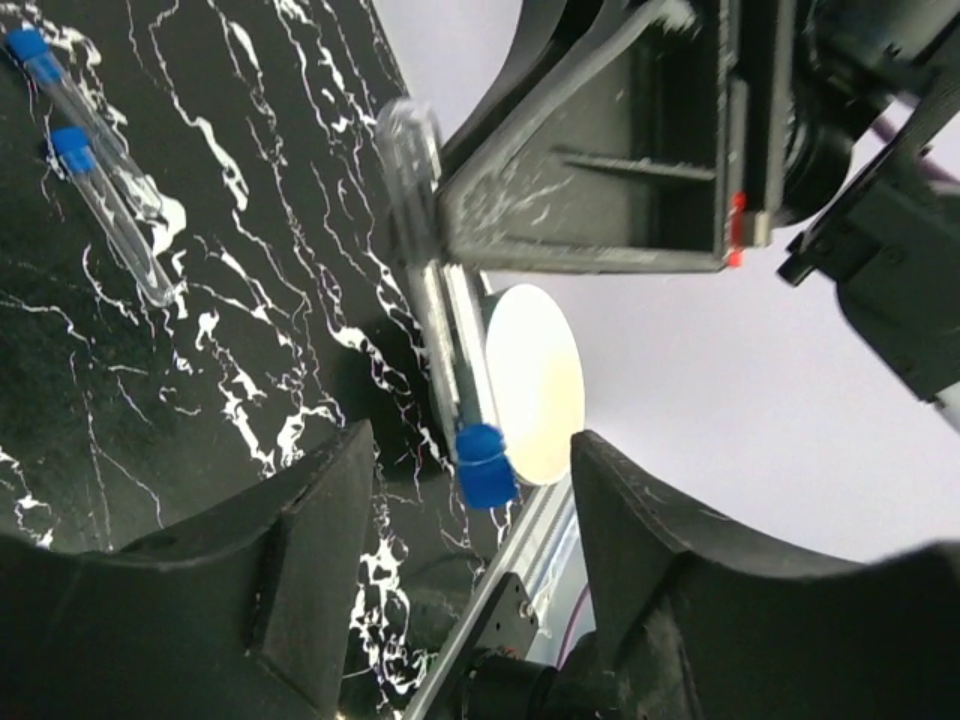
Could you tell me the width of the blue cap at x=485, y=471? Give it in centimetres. 1.1
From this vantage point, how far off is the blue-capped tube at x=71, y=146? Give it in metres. 0.254
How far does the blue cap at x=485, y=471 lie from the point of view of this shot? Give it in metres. 0.130
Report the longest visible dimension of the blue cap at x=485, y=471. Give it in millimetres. 20
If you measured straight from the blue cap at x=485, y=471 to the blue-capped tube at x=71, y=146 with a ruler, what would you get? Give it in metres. 0.250
